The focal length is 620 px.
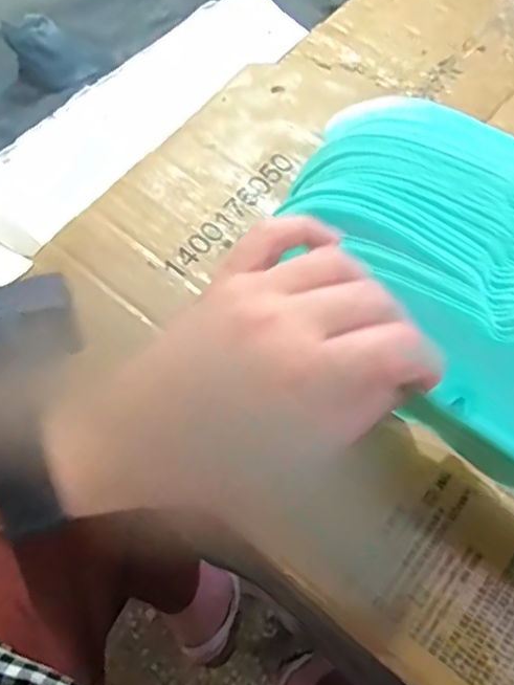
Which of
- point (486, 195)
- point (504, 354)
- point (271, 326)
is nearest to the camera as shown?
point (271, 326)

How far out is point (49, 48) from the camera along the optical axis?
1.345ft

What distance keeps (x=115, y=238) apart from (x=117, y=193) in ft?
0.102

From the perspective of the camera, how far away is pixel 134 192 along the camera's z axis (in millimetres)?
384

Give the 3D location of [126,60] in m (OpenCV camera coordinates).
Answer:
(-0.092, -0.199, 0.436)

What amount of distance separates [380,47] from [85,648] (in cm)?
48.6

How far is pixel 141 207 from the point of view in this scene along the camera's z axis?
37.9cm

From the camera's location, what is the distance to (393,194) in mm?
336

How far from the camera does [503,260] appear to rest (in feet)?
1.040

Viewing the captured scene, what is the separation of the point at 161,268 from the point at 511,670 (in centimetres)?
27.2

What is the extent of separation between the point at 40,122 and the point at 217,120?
118 millimetres

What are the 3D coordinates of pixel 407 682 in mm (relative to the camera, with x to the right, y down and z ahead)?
(69, 156, 281)

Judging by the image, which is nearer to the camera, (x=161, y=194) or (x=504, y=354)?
(x=504, y=354)

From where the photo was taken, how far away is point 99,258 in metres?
0.370

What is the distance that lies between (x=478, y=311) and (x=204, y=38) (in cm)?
28.7

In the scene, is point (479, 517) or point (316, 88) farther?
point (316, 88)

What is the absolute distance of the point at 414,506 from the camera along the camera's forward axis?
0.308 meters

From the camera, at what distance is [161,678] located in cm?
93.7

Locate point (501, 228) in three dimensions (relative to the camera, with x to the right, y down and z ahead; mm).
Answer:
(131, -61, 325)

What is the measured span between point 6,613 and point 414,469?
0.309 metres

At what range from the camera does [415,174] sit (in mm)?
342

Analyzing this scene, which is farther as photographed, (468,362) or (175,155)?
(175,155)

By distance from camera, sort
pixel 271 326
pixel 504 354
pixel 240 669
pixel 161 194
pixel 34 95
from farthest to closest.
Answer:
pixel 240 669 > pixel 34 95 > pixel 161 194 > pixel 504 354 > pixel 271 326
